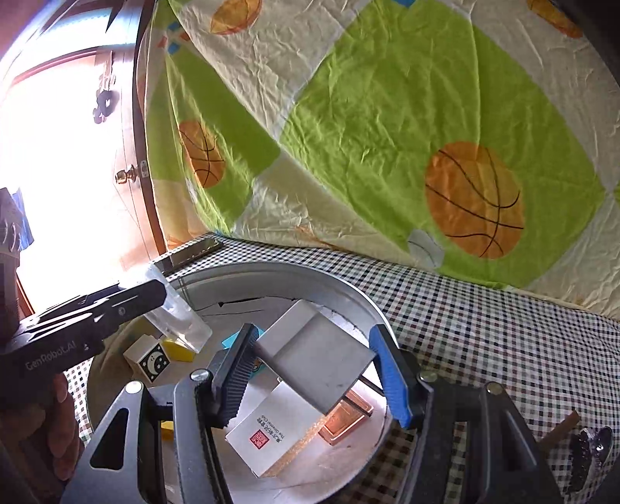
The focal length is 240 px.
[INFO] z offset point (458, 111) from point (235, 386): 124 millimeters
[INFO] additional distance point (256, 211) beyond point (413, 400): 386 millimeters
[INFO] point (199, 313) z-depth: 279 millimeters
[INFO] point (258, 75) camera range: 295 millimeters
[INFO] camera-to-point (474, 156) distance: 223 millimeters
[INFO] direct distance point (199, 313)–point (256, 211): 244 millimeters
[INFO] point (413, 400) to point (458, 111) straight line: 308 millimeters
